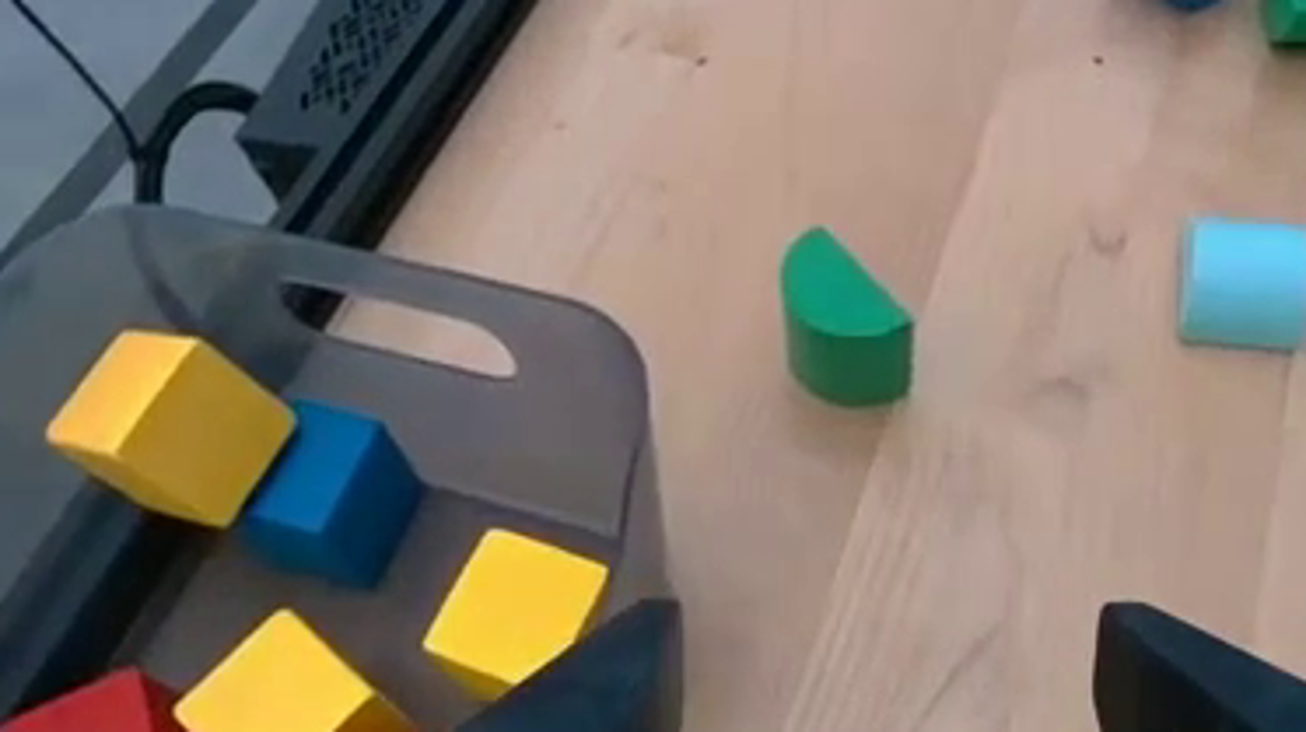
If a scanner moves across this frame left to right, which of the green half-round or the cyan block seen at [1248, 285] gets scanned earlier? the green half-round
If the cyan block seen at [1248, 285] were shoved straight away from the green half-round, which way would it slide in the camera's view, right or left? right
